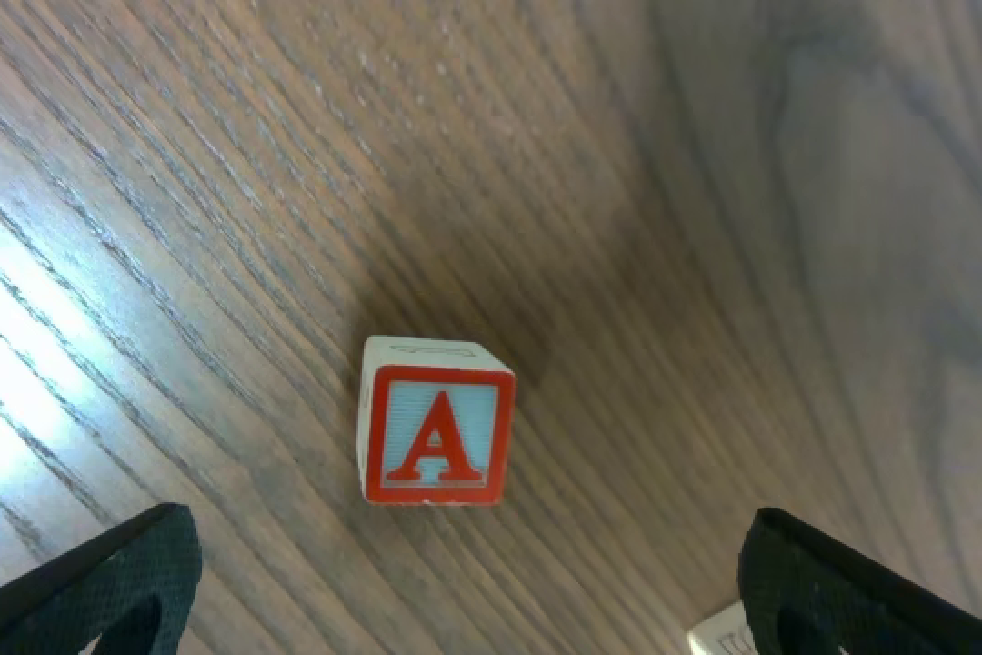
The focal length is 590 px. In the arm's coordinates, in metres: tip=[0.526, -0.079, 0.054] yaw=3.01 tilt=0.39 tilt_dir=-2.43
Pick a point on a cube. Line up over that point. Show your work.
Cube: pixel (437, 392)
Spot straight below the gripper: (423, 467)
Error right in the image ≈ 0.003 m
Error up in the image ≈ 0.016 m
Image right, in the arm's axes = (cos(yaw), sin(yaw)) = (cos(3.01), sin(3.01)) = (-0.991, 0.131)
Image up, in the arm's axes = (-sin(yaw), cos(yaw)) = (-0.131, -0.991)
Move = error right · image right + error up · image up = 0.003 · (-0.991, 0.131) + 0.016 · (-0.131, -0.991) = (-0.005, -0.015) m
Target = tip + move = (0.526, -0.079) + (-0.005, -0.015) = (0.521, -0.094) m
Distance to move = √((-0.005)² + (-0.015)²) = 0.016 m
Lined up already (within 0.02 m)? 0.016 < 0.02, so yes
